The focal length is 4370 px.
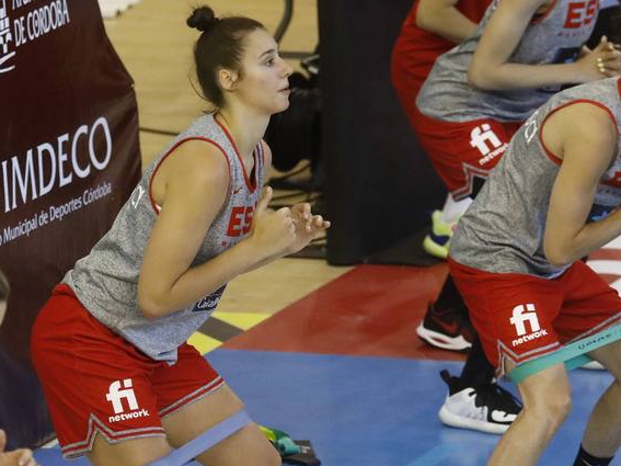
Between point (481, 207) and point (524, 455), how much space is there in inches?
29.7

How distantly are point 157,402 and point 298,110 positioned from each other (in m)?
8.24

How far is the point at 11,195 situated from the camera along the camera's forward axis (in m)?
13.1

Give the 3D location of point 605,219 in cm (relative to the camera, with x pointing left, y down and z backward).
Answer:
(-71, -3, -1049)

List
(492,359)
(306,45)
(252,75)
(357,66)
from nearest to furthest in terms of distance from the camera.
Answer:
(252,75) → (492,359) → (357,66) → (306,45)

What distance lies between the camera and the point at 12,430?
13224 mm

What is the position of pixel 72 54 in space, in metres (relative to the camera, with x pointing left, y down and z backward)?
(0.74, -0.55, -13.58)

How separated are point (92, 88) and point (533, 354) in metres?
3.18

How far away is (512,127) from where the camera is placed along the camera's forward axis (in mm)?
13962

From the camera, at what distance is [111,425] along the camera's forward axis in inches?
379

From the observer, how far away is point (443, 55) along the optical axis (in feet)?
46.6

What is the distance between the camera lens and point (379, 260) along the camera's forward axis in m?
16.8

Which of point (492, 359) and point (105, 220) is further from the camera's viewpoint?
point (105, 220)

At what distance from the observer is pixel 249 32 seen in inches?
377

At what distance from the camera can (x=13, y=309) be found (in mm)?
13183

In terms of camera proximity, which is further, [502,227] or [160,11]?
[160,11]

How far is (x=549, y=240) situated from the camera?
10.6 meters

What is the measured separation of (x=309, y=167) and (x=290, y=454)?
580 cm

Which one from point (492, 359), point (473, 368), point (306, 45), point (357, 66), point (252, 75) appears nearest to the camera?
point (252, 75)

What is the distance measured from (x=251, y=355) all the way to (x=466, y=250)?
12.5 ft

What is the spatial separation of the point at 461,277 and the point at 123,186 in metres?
3.12

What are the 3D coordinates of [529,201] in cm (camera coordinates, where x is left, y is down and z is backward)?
(-55, -8, -1092)
